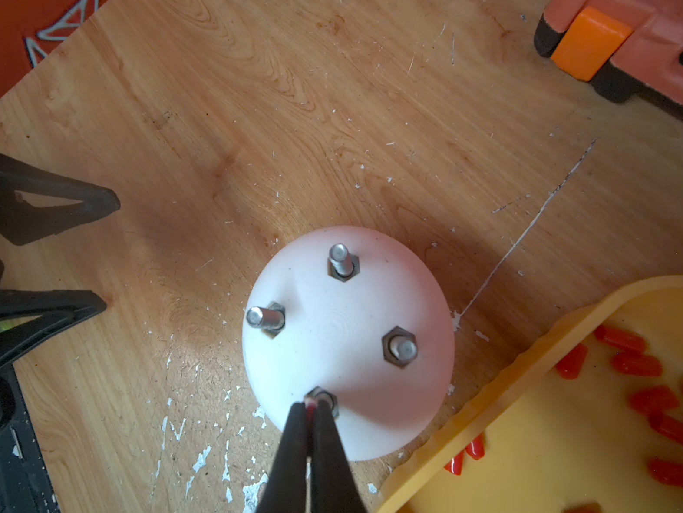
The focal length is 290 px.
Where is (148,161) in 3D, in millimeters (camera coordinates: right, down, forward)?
(-212, -97, 296)

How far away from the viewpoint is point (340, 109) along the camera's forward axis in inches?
11.17

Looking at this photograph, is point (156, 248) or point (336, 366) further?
point (156, 248)

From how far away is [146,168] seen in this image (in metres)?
0.294

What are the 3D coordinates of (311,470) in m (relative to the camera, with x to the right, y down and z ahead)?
(-0.008, 0.051, 0.076)

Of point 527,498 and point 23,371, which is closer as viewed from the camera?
point 527,498

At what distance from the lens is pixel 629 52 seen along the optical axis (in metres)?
0.221

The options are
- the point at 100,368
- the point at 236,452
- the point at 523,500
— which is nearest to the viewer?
the point at 523,500

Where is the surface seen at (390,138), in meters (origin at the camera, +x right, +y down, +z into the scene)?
(0.044, -0.101, 0.271)

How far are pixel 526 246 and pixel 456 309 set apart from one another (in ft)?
0.229

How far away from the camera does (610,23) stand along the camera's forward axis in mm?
219

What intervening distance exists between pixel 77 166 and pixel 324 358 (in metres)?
0.379

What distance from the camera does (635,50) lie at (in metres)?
0.218

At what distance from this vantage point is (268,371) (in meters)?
0.129

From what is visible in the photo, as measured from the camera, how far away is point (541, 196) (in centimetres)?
24.7

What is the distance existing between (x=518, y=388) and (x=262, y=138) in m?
0.273

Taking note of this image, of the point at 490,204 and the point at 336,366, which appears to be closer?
the point at 336,366

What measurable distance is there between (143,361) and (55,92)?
0.357 metres

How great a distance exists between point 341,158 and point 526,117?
0.517 ft

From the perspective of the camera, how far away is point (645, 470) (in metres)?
0.201

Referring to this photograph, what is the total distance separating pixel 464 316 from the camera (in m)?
0.233

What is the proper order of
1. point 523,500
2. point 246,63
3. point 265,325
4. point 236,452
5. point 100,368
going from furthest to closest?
1. point 246,63
2. point 100,368
3. point 236,452
4. point 523,500
5. point 265,325
